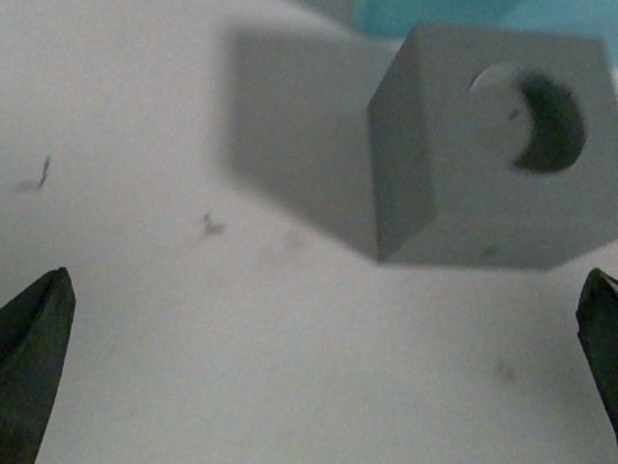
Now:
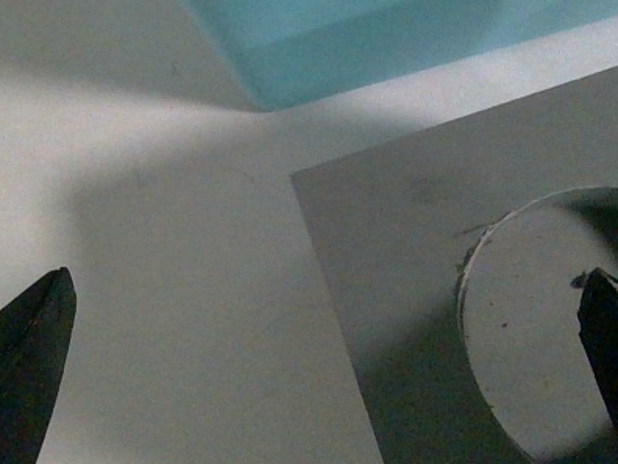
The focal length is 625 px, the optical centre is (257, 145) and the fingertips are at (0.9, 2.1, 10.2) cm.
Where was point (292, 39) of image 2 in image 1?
out of view
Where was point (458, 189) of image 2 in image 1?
[481, 51]
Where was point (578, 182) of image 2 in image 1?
[527, 65]
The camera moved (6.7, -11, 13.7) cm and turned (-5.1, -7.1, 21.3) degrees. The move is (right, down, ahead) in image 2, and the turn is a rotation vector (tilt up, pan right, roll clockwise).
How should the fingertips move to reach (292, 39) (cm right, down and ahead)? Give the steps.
In image 1: out of view, so can't triangulate
Estimated depth ≈ 15.7 cm
Right of the camera = (x - centre x) × depth / focal length = (292 - 257) × 15.7 / 625 = 0.9 cm
Down from the camera = (y - centre y) × depth / focal length = (39 - 145) × 15.7 / 625 = -2.7 cm
From the fingertips = (right, down, depth) - fingertips = (0.9, -2.7, 15.7) - (0.9, 2.1, 10.2) = (0.0, -4.8, 5.5) cm
Between the fingers? no
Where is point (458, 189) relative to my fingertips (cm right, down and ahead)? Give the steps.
In image 1: (481, 51)
Lens distortion: small
With the camera's turn undone = (481, 51) rotated by (5.1, 7.1, -21.3) degrees = (513, -108)
Shift in y = -108 - 189 = -297 px
Pixels from centre = -108 - 145 = -253 px
Depth = (focal length × move down - pixels from centre × move ahead) / shift = (625 × (-11) - (-253) × 13.7) / (-297) = (-6875 - (-3466.1)) / (-297) = -3408.9 / (-297) = 11.5 cm
Right of the camera = (x - centre x) × depth / focal length = (458 - 257) × 11.5 / 625 = 3.7 cm
Down from the camera = (y - centre y) × depth / focal length = (189 - 145) × 11.5 / 625 = 0.8 cm
From the fingertips = (right, down, depth) - fingertips = (3.7, 0.8, 11.5) - (0.9, 2.1, 10.2) = (2.8, -1.3, 1.3) cm
Between the fingers? no
